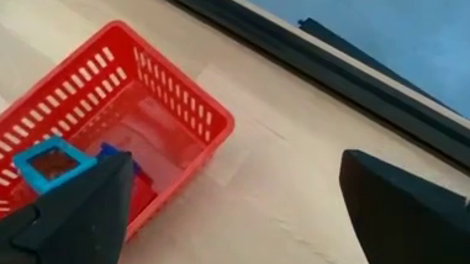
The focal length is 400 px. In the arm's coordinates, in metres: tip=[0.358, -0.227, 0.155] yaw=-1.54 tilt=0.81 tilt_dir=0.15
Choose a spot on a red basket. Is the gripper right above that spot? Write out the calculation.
Red basket: pixel (116, 98)
Where the gripper would land: (252, 238)
Error right in the picture ≈ -0.097 m
Error up in the picture ≈ 0.102 m
Picture right, in the arm's axes = (cos(yaw), sin(yaw)) = (cos(-1.54), sin(-1.54)) = (0.031, -1.000)
Picture up, in the arm's axes = (-sin(yaw), cos(yaw)) = (1.000, 0.031)
Move = error right * picture right + error up * picture up = -0.097 * (0.031, -1.000) + 0.102 * (1.000, 0.031) = (0.099, 0.100) m
Goal = tip + move = (0.358, -0.227) + (0.099, 0.100) = (0.457, -0.127) m
Length of the move = sqrt(0.099^2 + 0.100^2) = 0.141 m
Lined up (within 0.02 m)? 0.141 >= 0.02, so no
